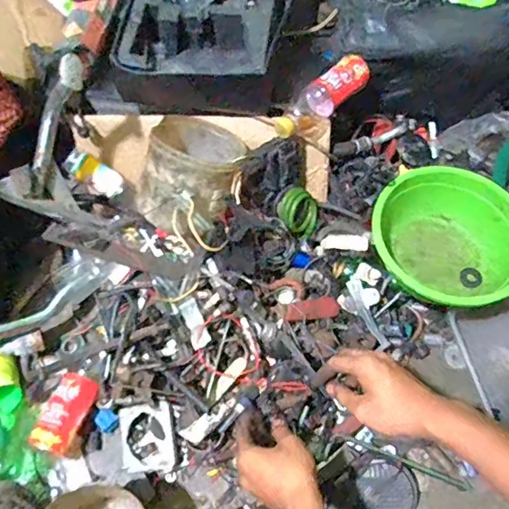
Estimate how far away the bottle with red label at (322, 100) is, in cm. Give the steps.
Endpoints: (278, 136), (366, 60)
Actual span ~ 18.3 cm
Span in the image = sqrt((366 - 278)**2 + (136 - 60)**2) = 116 px
Focal length ~ 490 px
Distance = focal length * actual span / span in the image = 490 * 18.3 / 116 = 77.3 cm
